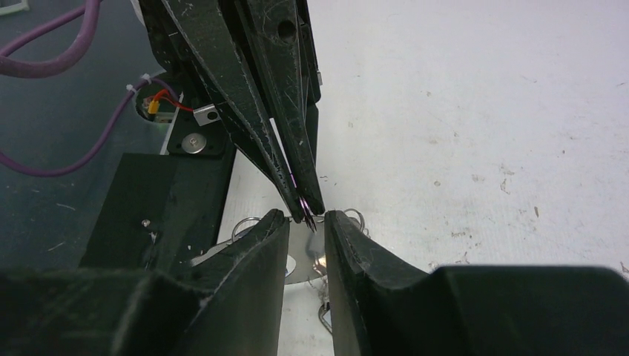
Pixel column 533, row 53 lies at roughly 47.0 cm from the camera.
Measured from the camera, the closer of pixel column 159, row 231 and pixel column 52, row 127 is pixel column 159, row 231.
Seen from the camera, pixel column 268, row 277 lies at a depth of 9.9 cm.
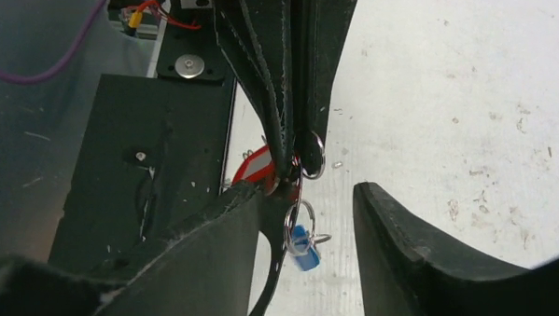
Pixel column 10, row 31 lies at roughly 44.1 cm from the camera.
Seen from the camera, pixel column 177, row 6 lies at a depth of 44.4 cm.
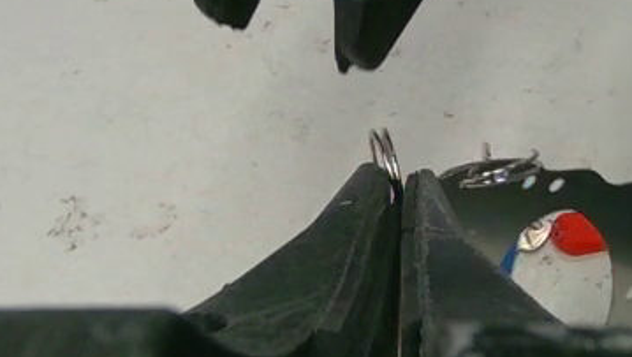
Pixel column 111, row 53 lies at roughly 51.2 cm from the camera.
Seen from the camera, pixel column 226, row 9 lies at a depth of 16.7 cm.
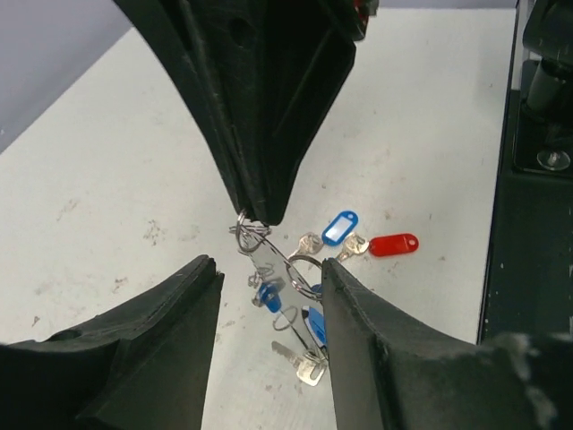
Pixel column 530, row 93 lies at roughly 43.2 cm from the camera.
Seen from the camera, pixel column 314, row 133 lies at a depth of 16.1 cm.
